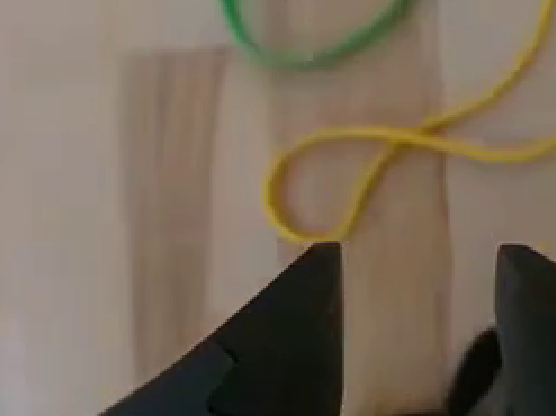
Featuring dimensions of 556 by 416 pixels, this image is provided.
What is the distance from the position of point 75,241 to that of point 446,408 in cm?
10.8

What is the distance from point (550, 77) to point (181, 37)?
9.3 centimetres

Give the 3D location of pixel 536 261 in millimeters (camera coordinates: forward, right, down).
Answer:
(97, 35, 7)

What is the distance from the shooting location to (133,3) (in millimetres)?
192

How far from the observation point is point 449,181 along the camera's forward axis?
0.550 feet

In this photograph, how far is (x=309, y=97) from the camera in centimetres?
17.8

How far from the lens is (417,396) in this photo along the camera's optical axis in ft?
0.584

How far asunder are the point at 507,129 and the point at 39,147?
5.00 inches

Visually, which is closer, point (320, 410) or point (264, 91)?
point (320, 410)

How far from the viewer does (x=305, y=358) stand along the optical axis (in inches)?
2.86

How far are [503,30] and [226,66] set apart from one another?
0.069 m

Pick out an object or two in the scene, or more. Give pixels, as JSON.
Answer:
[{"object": "yellow band", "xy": [536, 39]}]

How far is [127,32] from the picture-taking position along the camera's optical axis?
7.63 inches

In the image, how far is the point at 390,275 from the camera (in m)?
0.176

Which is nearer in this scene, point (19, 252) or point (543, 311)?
point (543, 311)

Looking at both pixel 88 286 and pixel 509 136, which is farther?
pixel 88 286

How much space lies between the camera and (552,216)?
0.525 ft

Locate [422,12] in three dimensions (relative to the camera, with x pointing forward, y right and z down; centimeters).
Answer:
(16.4, 3.4, -4.6)
